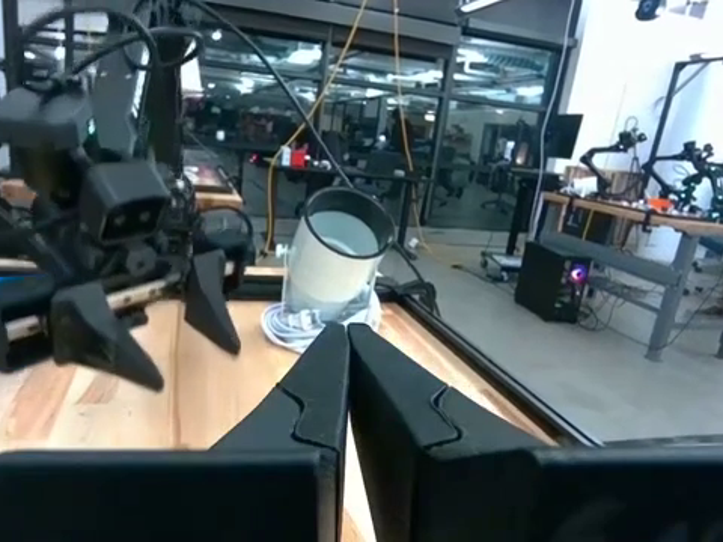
Taking 1000 centimetres as the threshold, is the surface at <258, 146> beyond it from the camera? no
How far from the camera would you say the surface at <401, 176> is? No need to be exact. Spell it out. five hundred twenty-one centimetres
Depth to the surface at <41, 279>, please. No need to be exact. Spell it out. twenty-eight centimetres
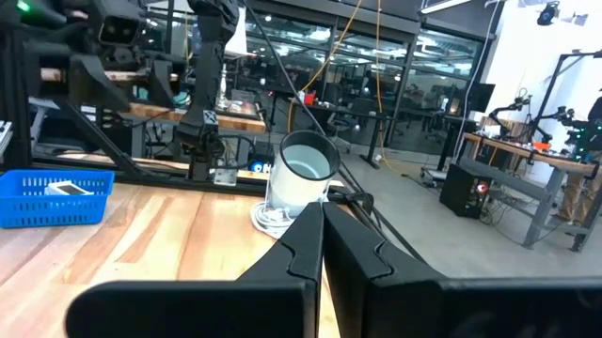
Taking 200 centimetres as the threshold, is the surface at <455, 238> beyond it from the camera? yes
How far from the camera would you say the surface at <421, 160> is? No need to be exact. Spell it out. five hundred twenty-six centimetres
Depth to the surface at <30, 205>, please. No need to be exact. Spell it out. forty-five centimetres
